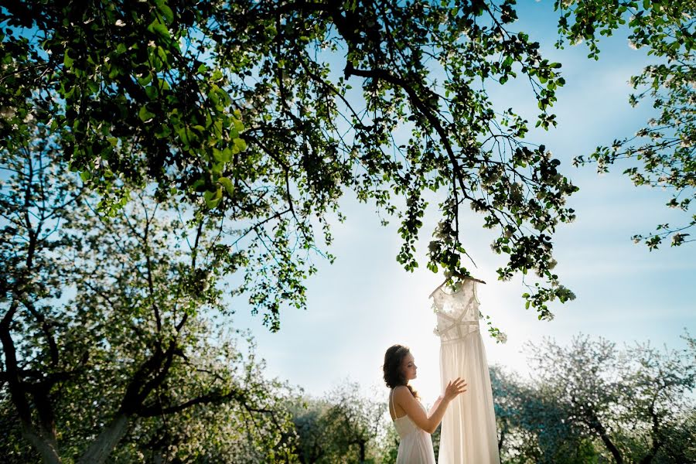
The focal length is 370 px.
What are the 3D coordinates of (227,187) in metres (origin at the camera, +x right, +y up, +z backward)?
(-0.50, 0.19, -1.53)

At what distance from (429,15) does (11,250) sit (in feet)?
41.2

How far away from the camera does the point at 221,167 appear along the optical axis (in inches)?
59.7

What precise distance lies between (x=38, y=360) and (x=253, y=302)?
958 centimetres

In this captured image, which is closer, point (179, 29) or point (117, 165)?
point (179, 29)

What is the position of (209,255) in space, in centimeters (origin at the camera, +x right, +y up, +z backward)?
(-307, -53, -816)

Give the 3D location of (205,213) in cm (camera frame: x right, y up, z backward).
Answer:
(-282, 36, -725)

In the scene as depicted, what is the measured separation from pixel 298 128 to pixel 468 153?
9.30 feet

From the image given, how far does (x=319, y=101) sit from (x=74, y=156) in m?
4.81

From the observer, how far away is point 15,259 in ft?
34.4

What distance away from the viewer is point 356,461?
1223 inches

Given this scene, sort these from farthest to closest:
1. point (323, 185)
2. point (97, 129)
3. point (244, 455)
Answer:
1. point (244, 455)
2. point (323, 185)
3. point (97, 129)

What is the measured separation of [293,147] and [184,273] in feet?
13.8

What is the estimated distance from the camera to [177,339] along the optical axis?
12.3 meters

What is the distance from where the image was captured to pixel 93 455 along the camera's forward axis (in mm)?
10750

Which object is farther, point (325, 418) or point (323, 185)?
point (325, 418)

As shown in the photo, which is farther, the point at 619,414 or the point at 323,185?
the point at 619,414

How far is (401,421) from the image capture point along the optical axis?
187 inches

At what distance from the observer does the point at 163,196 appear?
6.77 meters

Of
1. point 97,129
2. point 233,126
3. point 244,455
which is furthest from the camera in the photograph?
point 244,455

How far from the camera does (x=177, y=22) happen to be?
2982mm

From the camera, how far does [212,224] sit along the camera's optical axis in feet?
21.9

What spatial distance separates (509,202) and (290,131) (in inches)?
152
